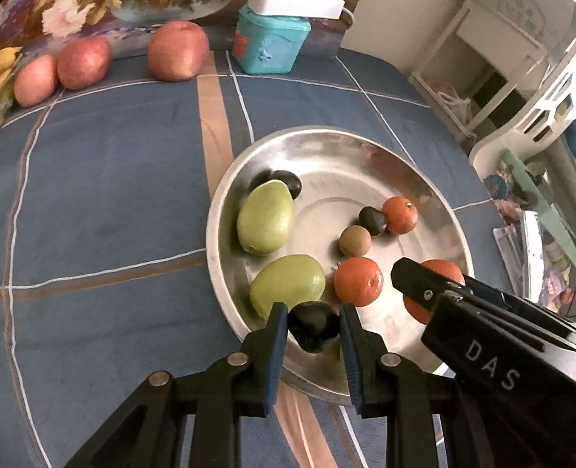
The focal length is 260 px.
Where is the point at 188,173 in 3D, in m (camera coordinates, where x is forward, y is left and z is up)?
(0.199, 0.082, 0.049)

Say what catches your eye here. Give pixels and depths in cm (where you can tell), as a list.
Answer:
- orange round citrus fruit [444,271]
- brown round longan [354,240]: 19.7 cm
- small dark purple plum [315,324]: 11.0 cm
- round stainless-steel dish [391,154]: 24.3 cm

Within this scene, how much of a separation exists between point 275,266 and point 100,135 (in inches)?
8.23

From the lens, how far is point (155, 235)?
172 millimetres

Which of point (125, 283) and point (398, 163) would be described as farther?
point (398, 163)

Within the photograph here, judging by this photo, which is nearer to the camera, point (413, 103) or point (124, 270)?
point (124, 270)

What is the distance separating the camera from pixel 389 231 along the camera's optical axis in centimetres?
23.7

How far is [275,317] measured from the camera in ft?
0.344

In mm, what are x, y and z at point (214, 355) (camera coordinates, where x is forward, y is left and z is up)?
(150, 48, -77)

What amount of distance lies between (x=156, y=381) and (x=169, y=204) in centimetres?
14.7

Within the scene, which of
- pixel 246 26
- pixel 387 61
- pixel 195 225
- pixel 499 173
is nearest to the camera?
pixel 195 225

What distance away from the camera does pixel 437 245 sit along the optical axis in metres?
0.234

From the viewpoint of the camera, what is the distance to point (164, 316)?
152 millimetres

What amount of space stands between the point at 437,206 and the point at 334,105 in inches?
7.09

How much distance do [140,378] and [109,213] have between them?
0.393 ft

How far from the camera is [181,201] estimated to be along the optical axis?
0.618 ft

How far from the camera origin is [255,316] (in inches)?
6.13

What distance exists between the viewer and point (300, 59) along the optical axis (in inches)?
13.63
